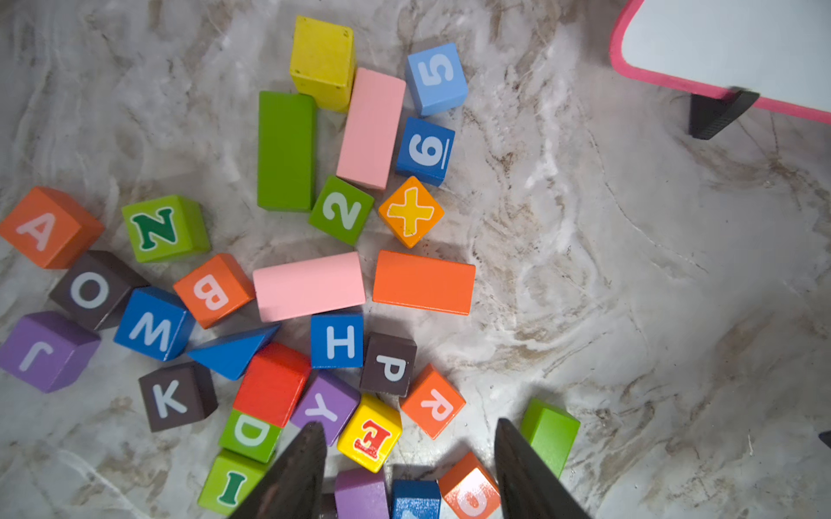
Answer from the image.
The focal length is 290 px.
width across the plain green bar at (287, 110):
1 inch
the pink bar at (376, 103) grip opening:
1 inch
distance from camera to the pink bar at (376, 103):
7 inches
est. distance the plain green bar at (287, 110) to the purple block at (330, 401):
6 inches
